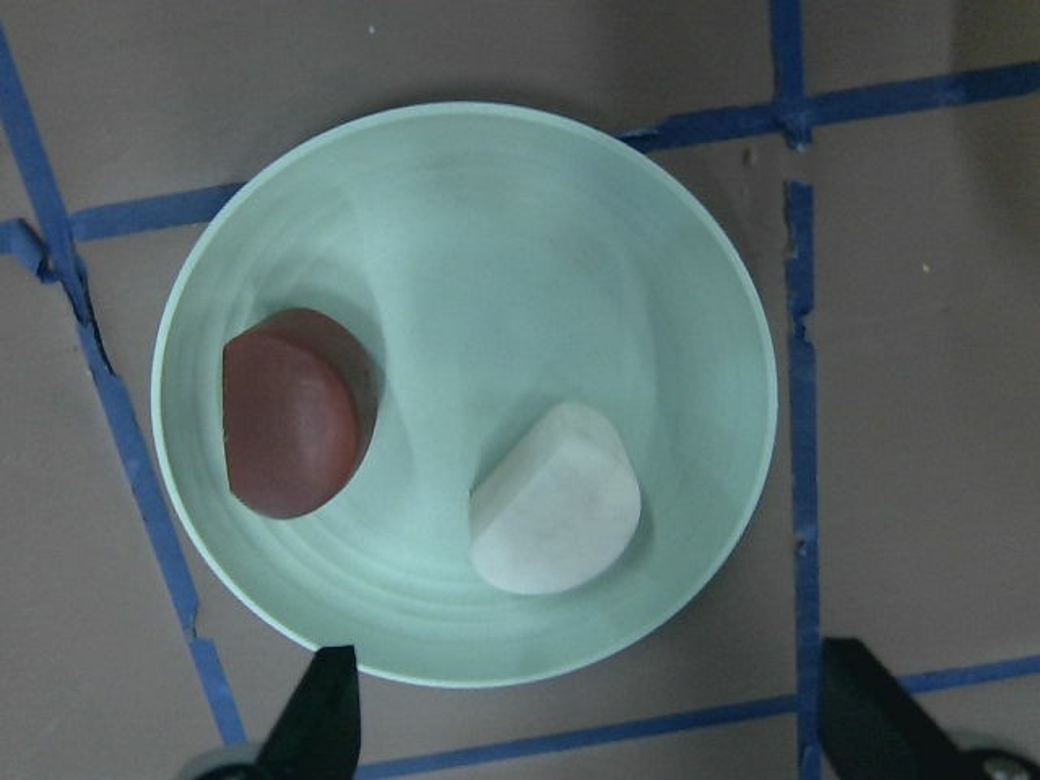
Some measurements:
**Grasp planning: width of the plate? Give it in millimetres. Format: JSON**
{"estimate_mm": 193}

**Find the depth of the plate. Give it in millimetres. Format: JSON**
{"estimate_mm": 246}

